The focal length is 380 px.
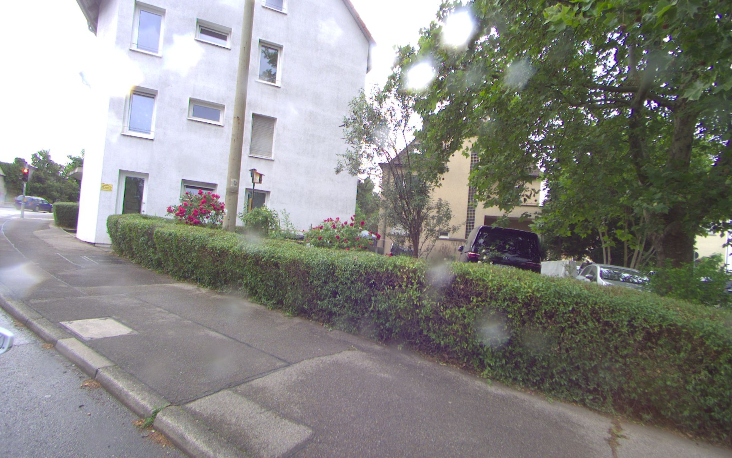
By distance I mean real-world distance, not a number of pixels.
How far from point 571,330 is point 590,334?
0.16 meters

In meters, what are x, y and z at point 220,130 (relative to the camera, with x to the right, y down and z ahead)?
(-5.27, -3.75, 13.48)

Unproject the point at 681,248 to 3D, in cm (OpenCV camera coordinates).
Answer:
(634, 17, 760)

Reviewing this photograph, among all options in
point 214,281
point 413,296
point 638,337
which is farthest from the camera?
point 214,281

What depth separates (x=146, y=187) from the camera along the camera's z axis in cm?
1284

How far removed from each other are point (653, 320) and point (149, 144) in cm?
1407

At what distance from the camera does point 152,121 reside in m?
12.9

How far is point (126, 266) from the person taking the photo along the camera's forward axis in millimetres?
8827

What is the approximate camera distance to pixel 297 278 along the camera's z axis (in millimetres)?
5530

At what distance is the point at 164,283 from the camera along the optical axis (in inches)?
294

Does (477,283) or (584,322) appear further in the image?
(477,283)

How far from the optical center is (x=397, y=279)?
4629 millimetres

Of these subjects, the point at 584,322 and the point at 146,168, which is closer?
the point at 584,322

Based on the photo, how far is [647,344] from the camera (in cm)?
319

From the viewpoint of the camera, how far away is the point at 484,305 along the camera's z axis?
152 inches

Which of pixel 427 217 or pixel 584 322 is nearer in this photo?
pixel 584 322

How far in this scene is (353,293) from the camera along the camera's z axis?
16.5 ft

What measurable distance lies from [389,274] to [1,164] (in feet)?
236

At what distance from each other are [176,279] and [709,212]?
1031 cm

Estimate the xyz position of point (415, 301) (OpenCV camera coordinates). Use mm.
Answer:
(562, 699, 4419)

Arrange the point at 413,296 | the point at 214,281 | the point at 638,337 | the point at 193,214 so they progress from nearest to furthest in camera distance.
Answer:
the point at 638,337, the point at 413,296, the point at 214,281, the point at 193,214

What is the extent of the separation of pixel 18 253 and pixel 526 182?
475 inches

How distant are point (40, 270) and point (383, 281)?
7.05 meters
